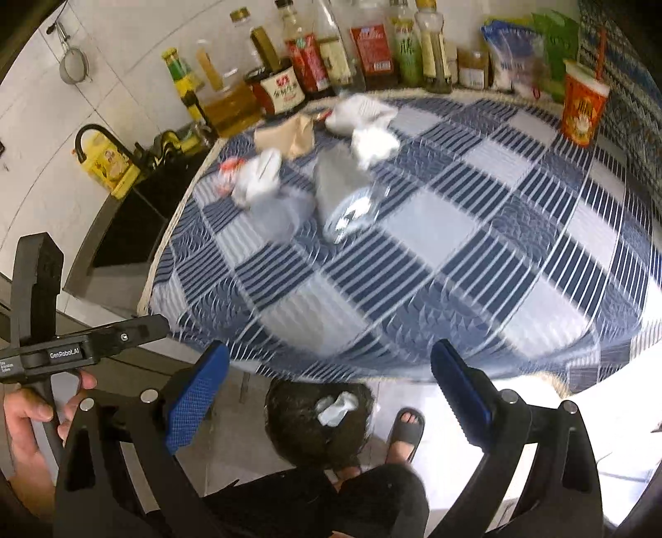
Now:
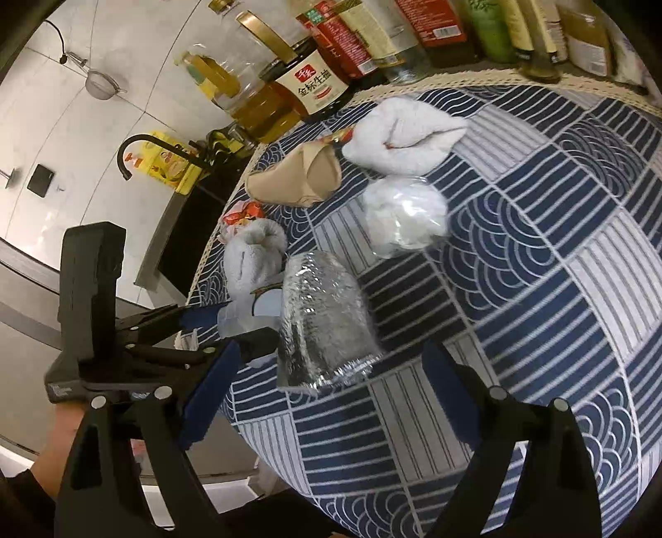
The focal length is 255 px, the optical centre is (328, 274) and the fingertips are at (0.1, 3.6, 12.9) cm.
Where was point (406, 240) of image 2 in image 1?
[379, 152]
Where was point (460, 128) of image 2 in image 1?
[394, 112]
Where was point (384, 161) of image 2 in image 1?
[356, 124]
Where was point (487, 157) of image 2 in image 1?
[410, 126]
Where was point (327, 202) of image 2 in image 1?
[307, 157]
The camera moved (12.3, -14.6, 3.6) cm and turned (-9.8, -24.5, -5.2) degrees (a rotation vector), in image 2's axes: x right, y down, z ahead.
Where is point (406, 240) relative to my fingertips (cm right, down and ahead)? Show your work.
Match in image 1: (379, 152)
Lens distortion: too large to triangulate
Estimated depth ≈ 14.8 cm
Right of the camera ≈ 4.7 cm
Down from the camera ≈ -2.1 cm
From the fingertips = (right, down, depth) - fingertips = (4.7, -2.1, 14.8) - (0.1, 3.6, 12.9) = (4.6, -5.7, 1.9) cm
Would closing now pinch that exact spot? no
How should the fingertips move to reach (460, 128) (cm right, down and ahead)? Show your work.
Match in image 1: (394, 112)
Lens distortion: too large to triangulate
Estimated depth ≈ 15.1 cm
Right of the camera ≈ 10.1 cm
Down from the camera ≈ -11.2 cm
From the fingertips = (right, down, depth) - fingertips = (10.1, -11.2, 15.1) - (0.1, 3.6, 12.9) = (10.0, -14.8, 2.2) cm
Would closing now pinch that exact spot? no
